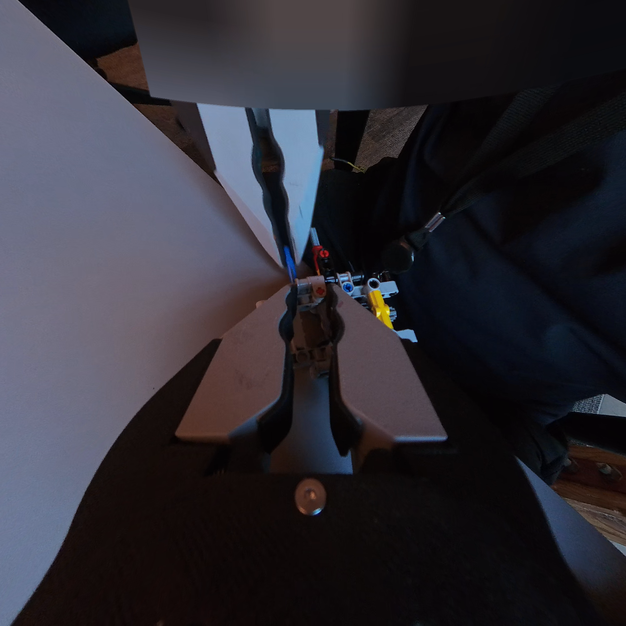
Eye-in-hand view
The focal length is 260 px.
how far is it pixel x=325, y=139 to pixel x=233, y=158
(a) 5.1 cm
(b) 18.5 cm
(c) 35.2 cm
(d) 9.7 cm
a

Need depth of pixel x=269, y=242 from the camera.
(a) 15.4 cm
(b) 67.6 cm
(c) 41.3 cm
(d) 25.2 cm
a

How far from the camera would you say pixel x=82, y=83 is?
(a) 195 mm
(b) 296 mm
a

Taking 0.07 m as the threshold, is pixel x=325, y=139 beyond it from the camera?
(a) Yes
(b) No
a

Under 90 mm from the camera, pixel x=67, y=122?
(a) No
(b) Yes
a

